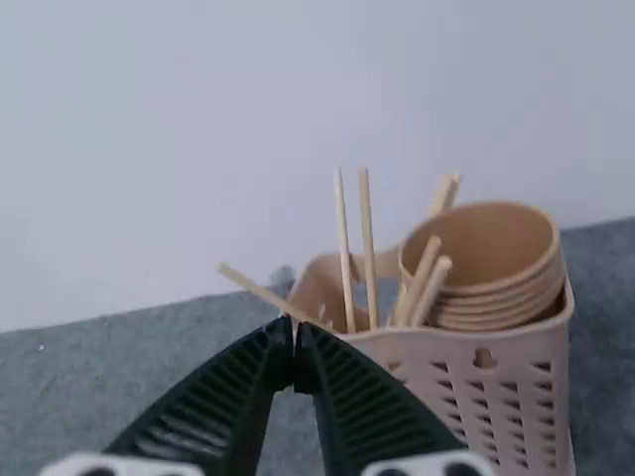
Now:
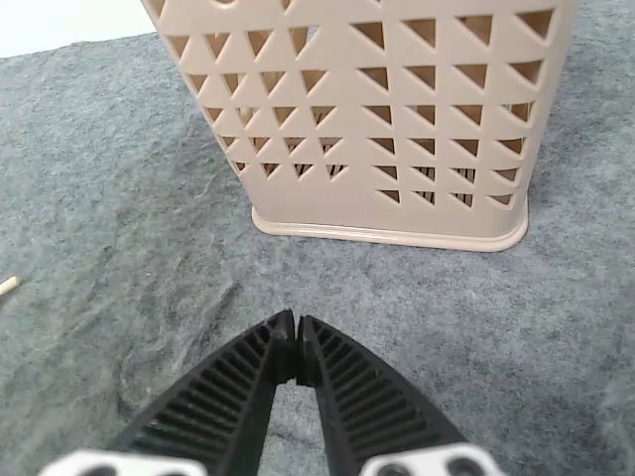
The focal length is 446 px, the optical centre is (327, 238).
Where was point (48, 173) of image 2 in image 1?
hidden
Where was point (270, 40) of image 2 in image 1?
hidden
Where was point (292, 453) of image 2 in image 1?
out of view
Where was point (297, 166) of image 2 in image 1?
hidden
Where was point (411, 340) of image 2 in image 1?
out of view
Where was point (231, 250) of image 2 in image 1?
out of view
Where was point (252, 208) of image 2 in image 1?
hidden
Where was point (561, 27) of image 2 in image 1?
[558, 384]
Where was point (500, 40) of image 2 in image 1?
[524, 391]
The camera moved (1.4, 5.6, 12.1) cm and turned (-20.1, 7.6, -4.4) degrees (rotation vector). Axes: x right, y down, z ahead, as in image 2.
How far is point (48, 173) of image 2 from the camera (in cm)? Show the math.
Same point in image 1: hidden, so can't triangulate
Estimated depth ≈ 29.6 cm
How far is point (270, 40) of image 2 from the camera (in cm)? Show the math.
Same point in image 1: hidden, so can't triangulate
Estimated depth ≈ 14.6 cm
